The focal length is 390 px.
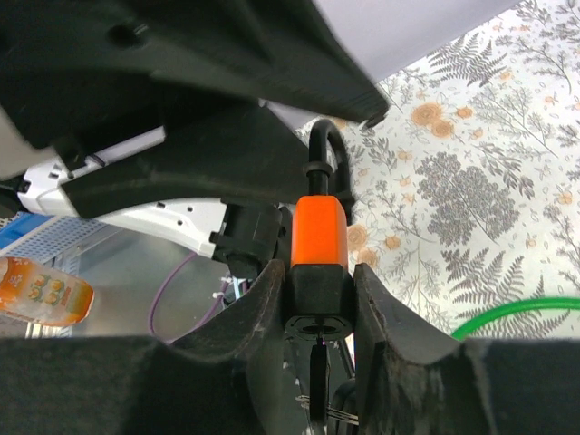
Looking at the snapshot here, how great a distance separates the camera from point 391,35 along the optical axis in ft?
2.156

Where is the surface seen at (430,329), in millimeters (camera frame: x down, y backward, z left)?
(24, -82, -30)

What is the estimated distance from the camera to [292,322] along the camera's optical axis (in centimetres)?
11.8

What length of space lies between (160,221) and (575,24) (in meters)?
0.617

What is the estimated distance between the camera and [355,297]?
12.2cm

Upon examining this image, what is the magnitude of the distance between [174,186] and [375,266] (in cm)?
37.0

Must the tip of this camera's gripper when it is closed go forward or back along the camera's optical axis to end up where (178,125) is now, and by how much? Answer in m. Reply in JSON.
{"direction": "forward", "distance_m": 0.024}

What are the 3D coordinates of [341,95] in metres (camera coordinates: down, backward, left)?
(-0.038, -0.123, -0.016)

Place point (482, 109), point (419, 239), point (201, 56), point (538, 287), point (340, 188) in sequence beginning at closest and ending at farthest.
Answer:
1. point (201, 56)
2. point (340, 188)
3. point (538, 287)
4. point (419, 239)
5. point (482, 109)

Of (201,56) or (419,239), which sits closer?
(201,56)

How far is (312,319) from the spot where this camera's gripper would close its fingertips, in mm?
35

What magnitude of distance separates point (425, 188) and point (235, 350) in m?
0.488

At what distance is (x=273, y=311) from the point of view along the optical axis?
0.319 ft

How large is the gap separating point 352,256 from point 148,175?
1.274 feet

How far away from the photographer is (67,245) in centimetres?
83.2

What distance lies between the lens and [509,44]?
56.0cm

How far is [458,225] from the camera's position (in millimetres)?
466

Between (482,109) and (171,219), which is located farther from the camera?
(482,109)

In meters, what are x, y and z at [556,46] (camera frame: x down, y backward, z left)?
(-0.241, -0.519, -0.376)

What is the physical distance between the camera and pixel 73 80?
13.2cm

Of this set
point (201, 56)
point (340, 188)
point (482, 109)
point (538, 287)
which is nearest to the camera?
point (201, 56)

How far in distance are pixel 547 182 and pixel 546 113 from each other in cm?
10.6

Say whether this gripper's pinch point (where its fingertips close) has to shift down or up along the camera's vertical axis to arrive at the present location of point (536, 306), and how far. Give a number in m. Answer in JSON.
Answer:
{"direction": "down", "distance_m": 0.071}

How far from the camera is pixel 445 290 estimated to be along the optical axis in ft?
1.431

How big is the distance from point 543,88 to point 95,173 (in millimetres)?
559

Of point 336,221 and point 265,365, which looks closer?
point 265,365

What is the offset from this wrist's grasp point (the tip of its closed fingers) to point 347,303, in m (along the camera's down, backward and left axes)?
(0.006, 0.030, -0.005)
